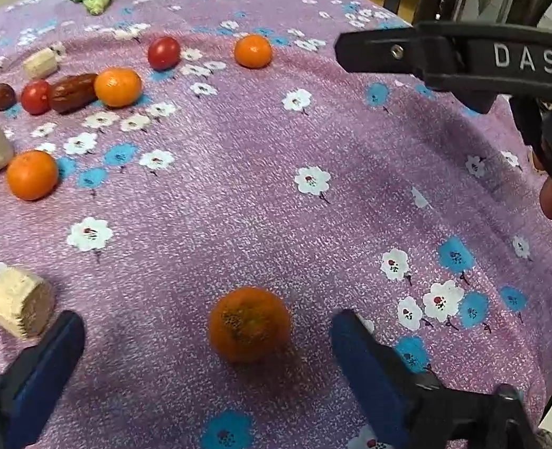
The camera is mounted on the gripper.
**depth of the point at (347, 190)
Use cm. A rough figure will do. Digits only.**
20

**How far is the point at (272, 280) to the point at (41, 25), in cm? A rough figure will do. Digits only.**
50

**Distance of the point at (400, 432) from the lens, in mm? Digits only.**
65

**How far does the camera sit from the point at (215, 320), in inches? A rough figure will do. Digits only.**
5

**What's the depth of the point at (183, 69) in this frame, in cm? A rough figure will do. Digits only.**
25

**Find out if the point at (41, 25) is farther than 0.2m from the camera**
yes

